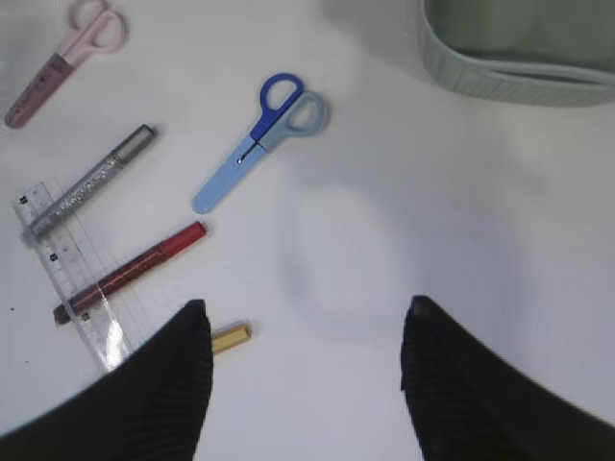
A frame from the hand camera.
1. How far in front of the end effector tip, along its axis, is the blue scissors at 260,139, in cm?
Approx. 23.6 cm
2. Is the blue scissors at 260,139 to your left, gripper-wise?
Yep
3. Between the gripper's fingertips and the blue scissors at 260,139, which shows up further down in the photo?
The gripper's fingertips
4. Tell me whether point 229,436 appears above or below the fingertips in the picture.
Below
